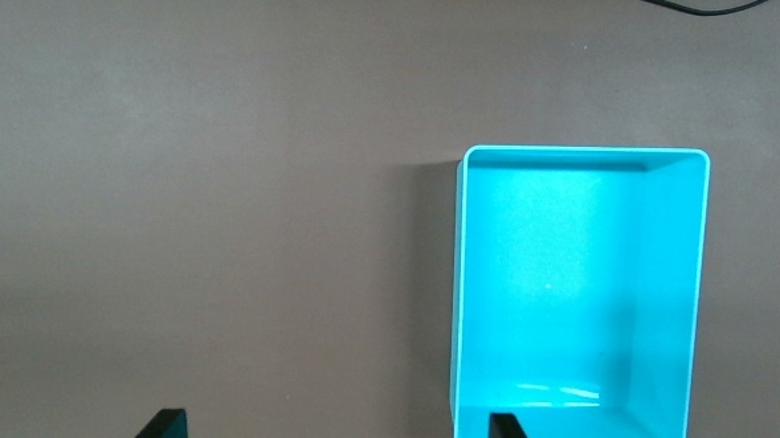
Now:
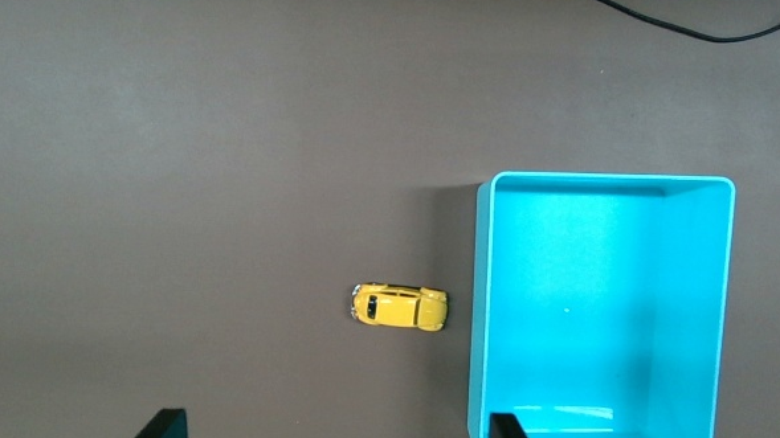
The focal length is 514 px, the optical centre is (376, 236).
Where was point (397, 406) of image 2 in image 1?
[382, 380]
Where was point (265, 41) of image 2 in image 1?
[248, 23]
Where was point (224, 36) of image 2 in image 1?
[209, 19]
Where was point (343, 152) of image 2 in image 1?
[326, 132]
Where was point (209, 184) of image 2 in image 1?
[197, 164]
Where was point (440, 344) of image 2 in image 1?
[421, 319]
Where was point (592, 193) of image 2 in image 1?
[574, 170]
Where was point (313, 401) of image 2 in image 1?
[299, 374]
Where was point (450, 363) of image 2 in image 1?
[433, 338]
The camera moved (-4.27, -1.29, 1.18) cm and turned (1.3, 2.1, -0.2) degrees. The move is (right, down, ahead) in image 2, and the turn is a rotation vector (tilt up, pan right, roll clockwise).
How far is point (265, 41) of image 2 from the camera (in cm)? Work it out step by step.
In image 1: (248, 23)
Lens distortion: small
Corrected for the turn = (248, 23) rotated by (-1.3, -2.1, 0.2) degrees = (230, 34)
Parallax in x = 230 - 265 = -35 px
Pixels from centre = 230 - 376 = -146 px
Depth = (focal length * move right - pixels from centre * move ahead) / parallax = (514 * (-4.27) - (-146) * 1.18) / (-35) = (-2194.78 - (-172.28)) / (-35) = -2022.5 / (-35) = 57.8 cm
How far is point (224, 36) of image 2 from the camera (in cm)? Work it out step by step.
In image 1: (209, 19)
Lens distortion: small
Corrected for the turn = (209, 19) rotated by (-1.3, -2.1, 0.2) degrees = (190, 29)
Parallax in x = 190 - 224 = -34 px
Pixels from centre = 190 - 376 = -186 px
Depth = (focal length * move right - pixels from centre * move ahead) / parallax = (514 * (-4.27) - (-186) * 1.18) / (-34) = (-2194.78 - (-219.48)) / (-34) = -1975.3 / (-34) = 58.1 cm
